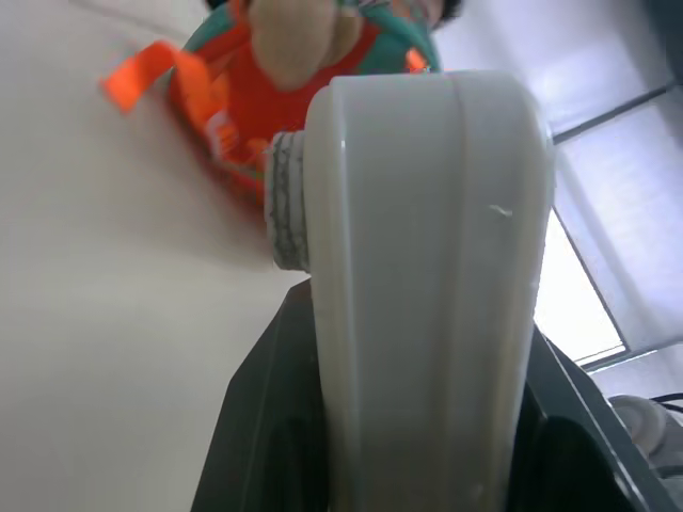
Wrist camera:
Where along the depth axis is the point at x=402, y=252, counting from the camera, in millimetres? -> 58 millimetres.
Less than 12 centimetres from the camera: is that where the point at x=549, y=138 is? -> Yep.
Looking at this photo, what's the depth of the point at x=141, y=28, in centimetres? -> 29.9 centimetres.
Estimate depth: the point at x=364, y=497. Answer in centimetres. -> 6.1 centimetres.
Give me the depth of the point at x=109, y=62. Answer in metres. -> 0.266 metres.
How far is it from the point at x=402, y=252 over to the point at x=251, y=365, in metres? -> 0.029 metres.
